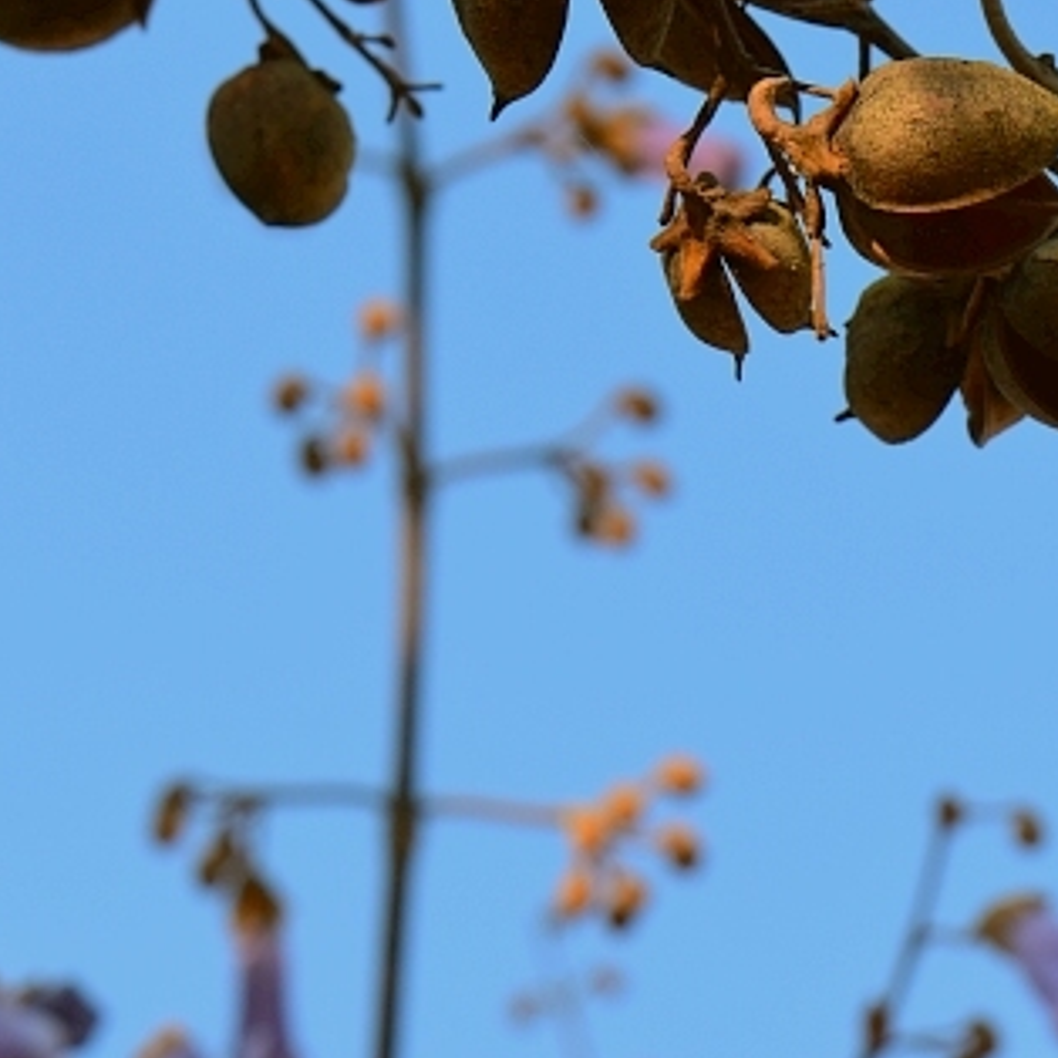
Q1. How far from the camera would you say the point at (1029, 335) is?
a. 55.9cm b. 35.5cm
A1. a

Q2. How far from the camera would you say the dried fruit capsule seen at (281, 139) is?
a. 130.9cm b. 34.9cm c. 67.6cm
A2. c

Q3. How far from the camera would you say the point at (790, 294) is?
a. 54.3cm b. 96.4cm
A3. a

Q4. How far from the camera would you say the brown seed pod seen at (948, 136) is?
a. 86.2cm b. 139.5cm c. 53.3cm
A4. c

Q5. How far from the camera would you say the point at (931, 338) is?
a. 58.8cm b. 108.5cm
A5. a

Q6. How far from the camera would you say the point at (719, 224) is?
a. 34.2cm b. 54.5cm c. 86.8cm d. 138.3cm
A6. b

